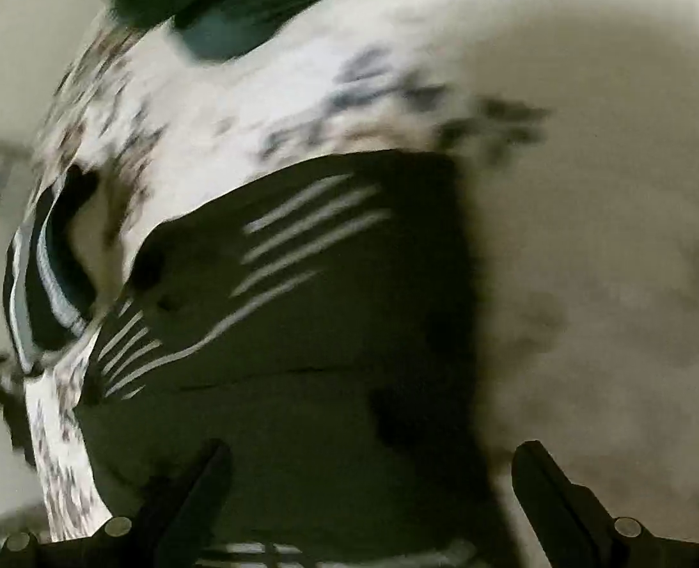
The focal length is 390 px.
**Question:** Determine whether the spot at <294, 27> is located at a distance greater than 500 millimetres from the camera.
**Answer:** No.

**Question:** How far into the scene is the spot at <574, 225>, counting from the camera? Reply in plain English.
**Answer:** Looks like 159 millimetres.

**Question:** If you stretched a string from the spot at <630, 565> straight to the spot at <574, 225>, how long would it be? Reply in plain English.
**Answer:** Straight line: 148 millimetres.

